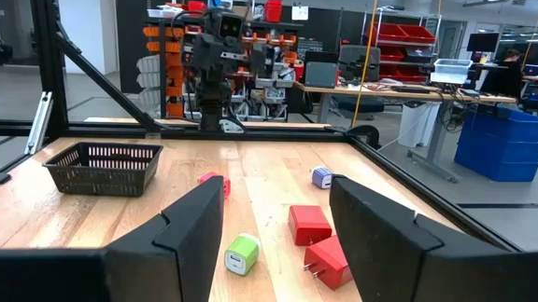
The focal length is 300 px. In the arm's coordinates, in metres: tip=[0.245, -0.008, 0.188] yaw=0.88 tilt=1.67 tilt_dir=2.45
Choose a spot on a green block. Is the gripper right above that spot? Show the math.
Green block: at (241, 253)
Where the gripper would land: below the image
Error right in the image ≈ -0.009 m
Error up in the image ≈ 0.182 m
Image right, in the arm's axes = (cos(yaw), sin(yaw)) = (cos(0.88), sin(0.88)) = (0.637, 0.771)
Image up, in the arm's axes = (-sin(yaw), cos(yaw)) = (-0.771, 0.637)
Move = error right * image right + error up * image up = -0.009 * (0.637, 0.771) + 0.182 * (-0.771, 0.637) = (-0.146, 0.109) m
Target = tip + move = (0.245, -0.008) + (-0.146, 0.109) = (0.099, 0.101) m
Length of the move = sqrt((-0.146)^2 + 0.109^2) = 0.182 m
Lined up (within 0.02 m)? 0.182 >= 0.02, so no
